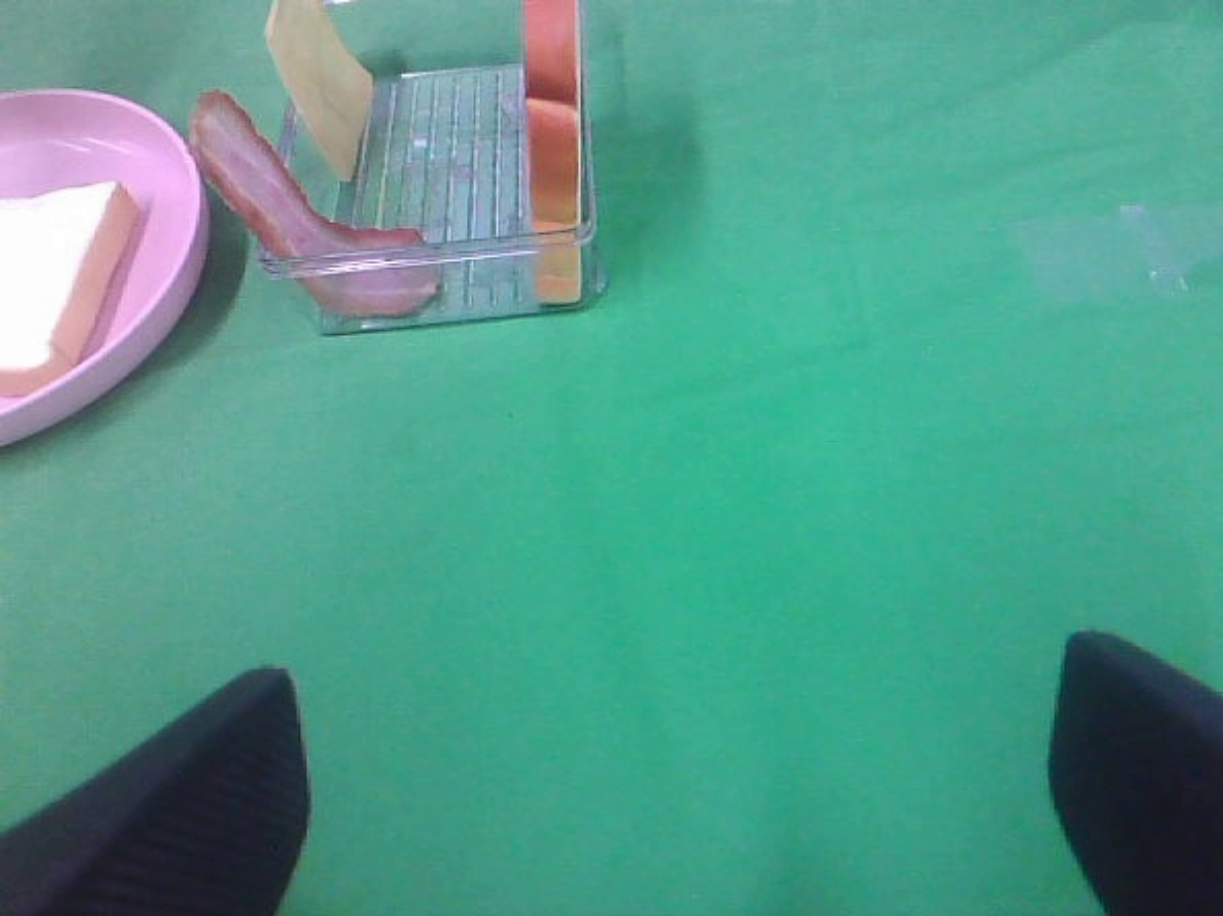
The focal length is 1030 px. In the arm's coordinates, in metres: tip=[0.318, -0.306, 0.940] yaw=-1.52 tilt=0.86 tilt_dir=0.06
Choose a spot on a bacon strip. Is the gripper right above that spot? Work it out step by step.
Bacon strip: at (239, 163)
Spot straight below the gripper: (650, 898)
Gap right in the image ≈ -0.152 m
Gap up in the image ≈ 0.252 m
Image right, in the arm's axes = (cos(yaw), sin(yaw)) = (cos(-1.52), sin(-1.52)) = (0.051, -0.999)
Image up, in the arm's axes = (-sin(yaw), cos(yaw)) = (0.999, 0.051)
Move = gap right * image right + gap up * image up = -0.152 * (0.051, -0.999) + 0.252 * (0.999, 0.051) = (0.244, 0.165) m
Target = tip + move = (0.318, -0.306) + (0.244, 0.165) = (0.562, -0.141) m
Distance to move = sqrt(0.244^2 + 0.165^2) = 0.295 m
Lined up (within 0.02 m)? 0.295 >= 0.02, so no
